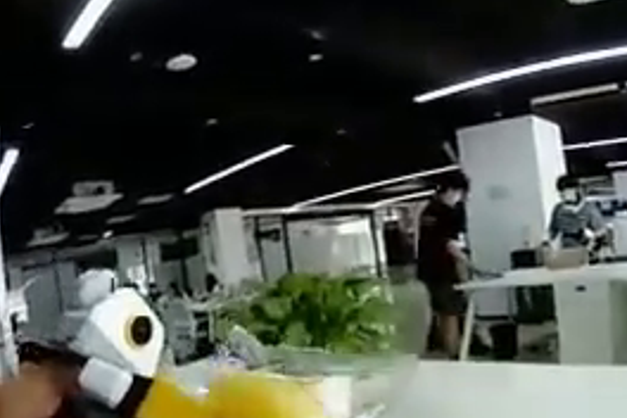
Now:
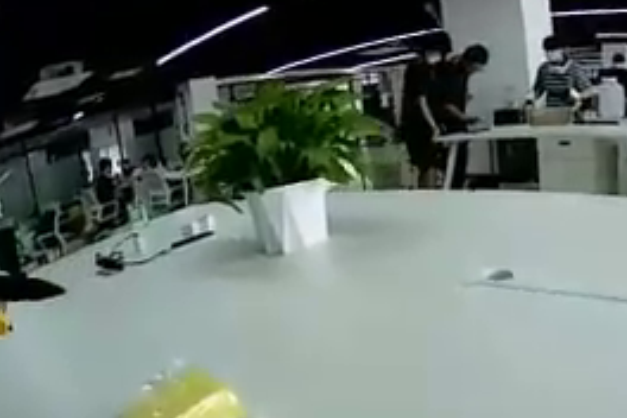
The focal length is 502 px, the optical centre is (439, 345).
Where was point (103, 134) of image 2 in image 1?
[130, 254]
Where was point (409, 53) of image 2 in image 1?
[428, 190]
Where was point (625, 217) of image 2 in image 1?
out of view
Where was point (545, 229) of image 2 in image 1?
[559, 417]
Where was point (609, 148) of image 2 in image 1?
[624, 288]
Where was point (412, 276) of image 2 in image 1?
out of view
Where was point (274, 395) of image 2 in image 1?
out of view
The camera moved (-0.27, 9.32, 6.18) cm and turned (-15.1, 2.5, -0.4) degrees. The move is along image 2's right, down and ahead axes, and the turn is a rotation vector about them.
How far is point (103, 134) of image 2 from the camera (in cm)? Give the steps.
In image 1: (130, 254)
Lens distortion: too large to triangulate
Estimated depth ~ 474.6 cm
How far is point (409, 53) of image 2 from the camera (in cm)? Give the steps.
In image 1: (428, 190)
Lens distortion: too large to triangulate
Estimated depth ~ 533.7 cm
